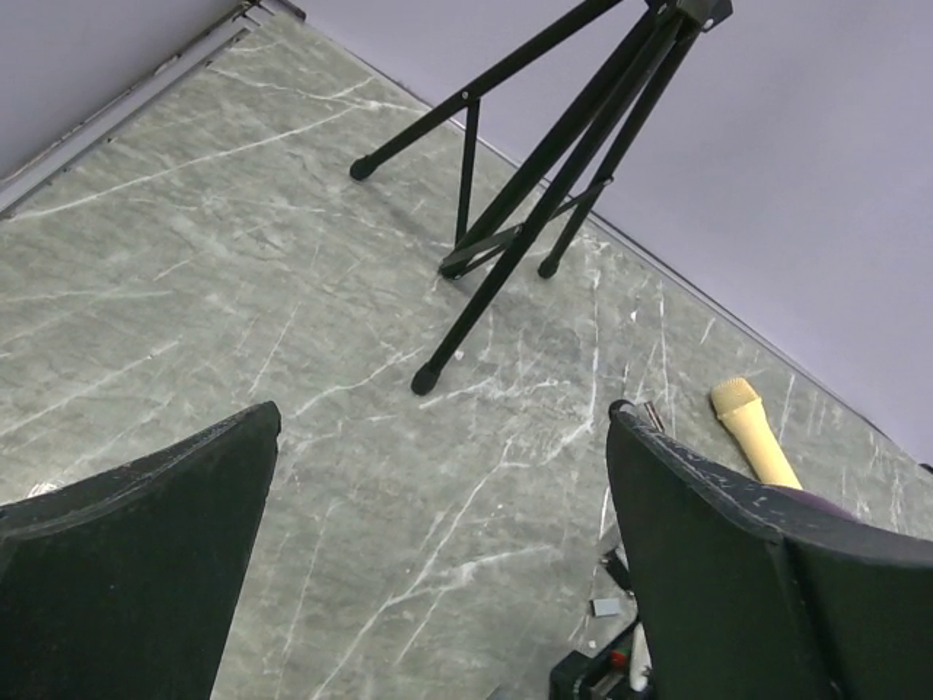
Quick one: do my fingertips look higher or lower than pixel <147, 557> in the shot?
Higher.
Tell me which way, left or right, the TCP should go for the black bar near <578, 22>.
Right.
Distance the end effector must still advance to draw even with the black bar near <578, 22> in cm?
Around 30 centimeters.
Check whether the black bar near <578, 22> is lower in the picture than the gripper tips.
No.
